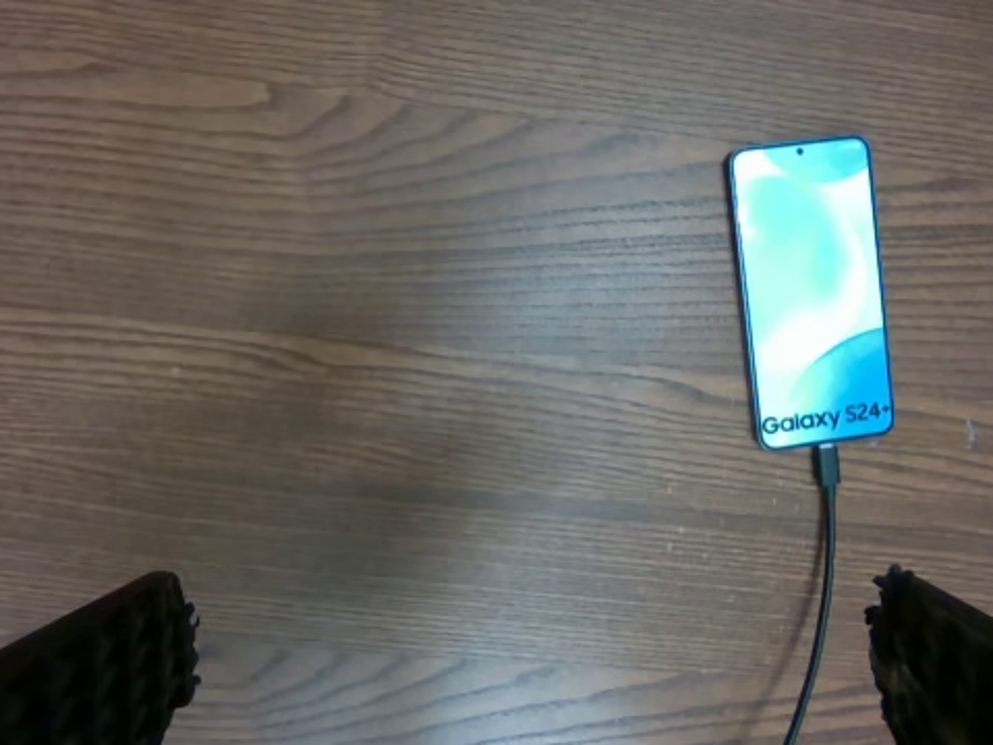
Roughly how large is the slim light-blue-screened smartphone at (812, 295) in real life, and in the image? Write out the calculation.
True size ≈ 15.5 cm
Endpoints: (797, 144), (828, 441)
Size in the image = sqrt((828 - 797)^2 + (441 - 144)^2) = 299 px
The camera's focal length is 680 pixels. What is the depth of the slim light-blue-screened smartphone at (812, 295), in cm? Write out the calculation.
Depth = focal length * true size / size in the image = 680 * 15.5 / 299 = 35.3 cm
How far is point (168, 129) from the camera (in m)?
0.328
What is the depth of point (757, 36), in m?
0.347
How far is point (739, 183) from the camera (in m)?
0.342
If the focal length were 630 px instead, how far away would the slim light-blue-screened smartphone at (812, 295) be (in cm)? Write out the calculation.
Depth = focal length * true size / size in the image = 630 * 15.5 / 299 = 32.7 cm
